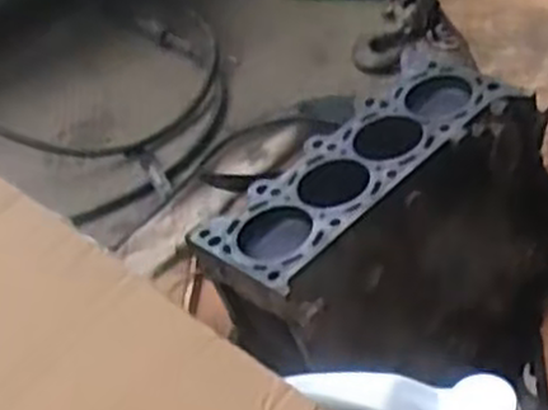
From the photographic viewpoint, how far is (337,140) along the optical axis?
870mm

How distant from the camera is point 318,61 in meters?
1.373

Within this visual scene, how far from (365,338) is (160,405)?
274 millimetres

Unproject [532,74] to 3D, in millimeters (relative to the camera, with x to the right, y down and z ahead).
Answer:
(355, -182, 1198)

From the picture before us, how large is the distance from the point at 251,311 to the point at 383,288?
124mm

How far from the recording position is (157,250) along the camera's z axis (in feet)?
3.756

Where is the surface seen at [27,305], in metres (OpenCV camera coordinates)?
(-0.171, 0.074, 0.679)

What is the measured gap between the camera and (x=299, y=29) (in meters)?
1.412

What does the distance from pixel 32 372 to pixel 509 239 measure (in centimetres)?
48.0

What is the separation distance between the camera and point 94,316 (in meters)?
0.654

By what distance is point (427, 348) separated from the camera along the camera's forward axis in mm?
855

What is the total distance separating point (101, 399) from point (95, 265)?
0.102m

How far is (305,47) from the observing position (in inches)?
54.84

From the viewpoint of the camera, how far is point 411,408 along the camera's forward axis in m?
0.593

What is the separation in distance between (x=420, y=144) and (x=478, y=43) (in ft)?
1.631

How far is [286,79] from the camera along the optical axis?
136.1cm

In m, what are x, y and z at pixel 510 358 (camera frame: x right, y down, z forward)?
(0.251, 0.163, 0.906)

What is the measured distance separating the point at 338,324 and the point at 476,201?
0.625 feet
